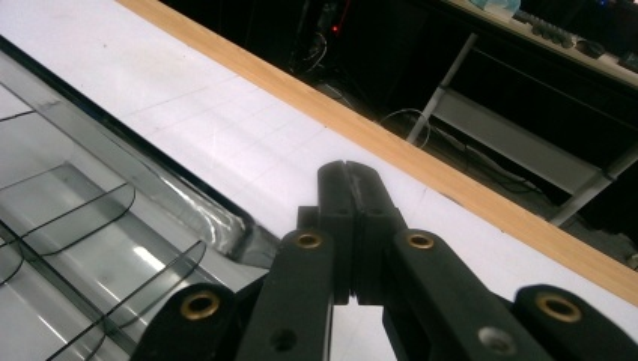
Give the depth of the surface at column 208, row 38 relative to the camera. (in mm)
=> The depth of the surface at column 208, row 38 is 469 millimetres.
Give the depth of the surface at column 265, row 158 relative to the camera. (in mm)
=> The depth of the surface at column 265, row 158 is 282 millimetres.
Give the depth of the surface at column 124, row 21 relative to the camera. (in mm)
=> The depth of the surface at column 124, row 21 is 387 millimetres.
Give the depth of the surface at column 489, row 83 relative to the camera. (in mm)
=> The depth of the surface at column 489, row 83 is 1362 millimetres.
Give the depth of the surface at column 62, row 265 relative to the camera. (in mm)
=> The depth of the surface at column 62, row 265 is 168 millimetres.
Give the depth of the surface at column 297, row 273 relative to the camera. (in mm)
=> The depth of the surface at column 297, row 273 is 64 millimetres.
distance from the surface at column 208, row 38 to the surface at column 489, row 83 (mm)?
=> The straight-line distance between the surface at column 208, row 38 and the surface at column 489, row 83 is 1270 millimetres.
